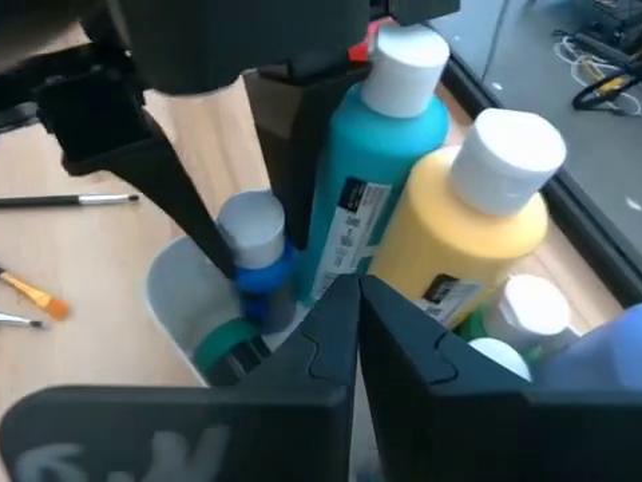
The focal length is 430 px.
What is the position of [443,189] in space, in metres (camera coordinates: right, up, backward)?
(0.040, 0.017, -0.144)

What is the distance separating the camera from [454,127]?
14.92 inches

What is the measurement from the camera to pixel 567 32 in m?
2.216

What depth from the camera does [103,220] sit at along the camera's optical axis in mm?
285

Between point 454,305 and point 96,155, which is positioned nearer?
point 96,155

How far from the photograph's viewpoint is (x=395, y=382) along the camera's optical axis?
0.071 m

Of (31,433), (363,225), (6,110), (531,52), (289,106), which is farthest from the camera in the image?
(531,52)

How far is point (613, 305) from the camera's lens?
29.8 cm

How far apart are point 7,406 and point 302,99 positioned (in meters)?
0.215

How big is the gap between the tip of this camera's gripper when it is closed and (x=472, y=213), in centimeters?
5.5

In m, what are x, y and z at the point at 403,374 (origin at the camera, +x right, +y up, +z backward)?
(0.013, -0.020, -0.066)

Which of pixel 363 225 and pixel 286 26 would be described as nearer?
pixel 286 26

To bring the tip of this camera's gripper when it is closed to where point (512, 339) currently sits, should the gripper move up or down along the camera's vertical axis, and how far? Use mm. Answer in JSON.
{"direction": "down", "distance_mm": 20}

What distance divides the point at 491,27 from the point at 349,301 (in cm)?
248.1

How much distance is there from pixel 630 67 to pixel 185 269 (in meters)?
2.422

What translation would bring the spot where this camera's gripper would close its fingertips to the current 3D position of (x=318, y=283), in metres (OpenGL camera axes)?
(-0.012, -0.003, -0.120)

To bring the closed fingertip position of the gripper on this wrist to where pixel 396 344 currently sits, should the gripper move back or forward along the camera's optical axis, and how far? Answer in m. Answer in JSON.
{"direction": "back", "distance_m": 0.039}

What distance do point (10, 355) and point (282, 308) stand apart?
5.98 inches

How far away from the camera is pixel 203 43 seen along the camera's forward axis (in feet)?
0.243

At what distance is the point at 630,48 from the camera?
2.006 m

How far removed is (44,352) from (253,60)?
0.227 metres

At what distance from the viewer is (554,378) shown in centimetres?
14.6

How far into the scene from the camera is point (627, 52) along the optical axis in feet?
6.606

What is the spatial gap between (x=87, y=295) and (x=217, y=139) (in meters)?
0.149

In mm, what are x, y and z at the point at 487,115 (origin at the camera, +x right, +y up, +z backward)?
(50, 38, -130)

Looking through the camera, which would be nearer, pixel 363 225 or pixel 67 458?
pixel 67 458

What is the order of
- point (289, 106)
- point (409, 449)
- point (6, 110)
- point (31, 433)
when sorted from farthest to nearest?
1. point (289, 106)
2. point (6, 110)
3. point (409, 449)
4. point (31, 433)
